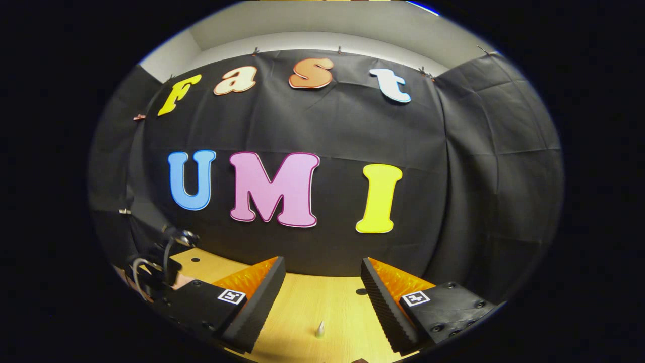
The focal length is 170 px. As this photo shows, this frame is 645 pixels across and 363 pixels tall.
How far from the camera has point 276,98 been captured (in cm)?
63.6

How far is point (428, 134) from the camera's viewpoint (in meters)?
0.647

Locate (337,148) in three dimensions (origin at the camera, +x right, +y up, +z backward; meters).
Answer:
(0.054, 0.167, -0.630)

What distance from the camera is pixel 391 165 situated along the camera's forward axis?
63.3 centimetres

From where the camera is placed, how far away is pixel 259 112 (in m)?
0.628

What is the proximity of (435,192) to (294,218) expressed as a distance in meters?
0.652

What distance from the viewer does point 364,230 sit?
2.060ft

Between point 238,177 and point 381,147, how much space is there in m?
0.615

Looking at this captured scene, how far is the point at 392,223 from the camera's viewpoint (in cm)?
62.9

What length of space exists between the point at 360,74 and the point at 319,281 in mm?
1191

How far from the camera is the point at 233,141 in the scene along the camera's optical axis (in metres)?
0.612

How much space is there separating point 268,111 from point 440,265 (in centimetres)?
120.0

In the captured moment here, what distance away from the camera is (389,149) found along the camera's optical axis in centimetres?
63.6

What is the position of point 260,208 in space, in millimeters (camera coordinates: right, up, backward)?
(-259, -109, -618)

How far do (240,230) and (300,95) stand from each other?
745mm

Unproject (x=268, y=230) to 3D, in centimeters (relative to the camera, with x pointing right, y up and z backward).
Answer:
(-23.1, -21.5, -62.6)

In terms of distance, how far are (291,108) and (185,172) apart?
0.629 meters

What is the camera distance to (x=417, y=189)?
634 millimetres
